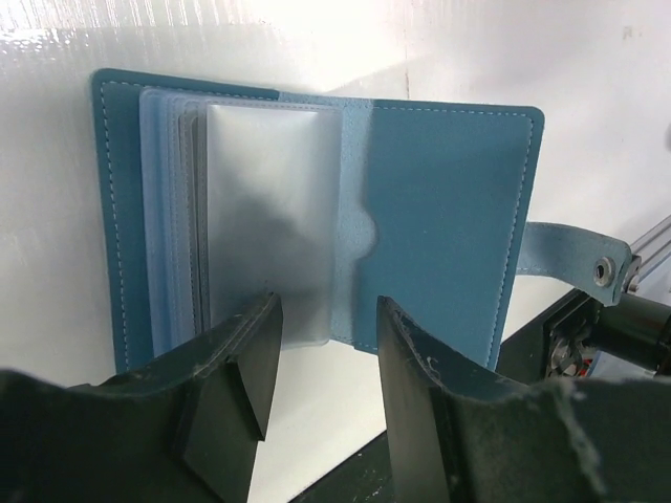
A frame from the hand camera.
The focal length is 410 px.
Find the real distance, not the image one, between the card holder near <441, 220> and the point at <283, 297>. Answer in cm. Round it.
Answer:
distance from the card holder near <441, 220> to the point at <283, 297> is roughly 7cm
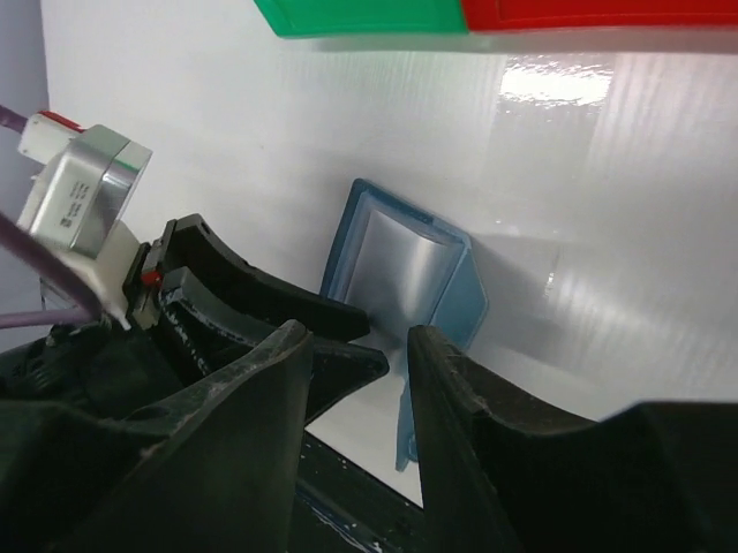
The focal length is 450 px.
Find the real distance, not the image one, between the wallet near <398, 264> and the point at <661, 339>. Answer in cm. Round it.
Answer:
distance from the wallet near <398, 264> to the point at <661, 339> is roughly 14cm
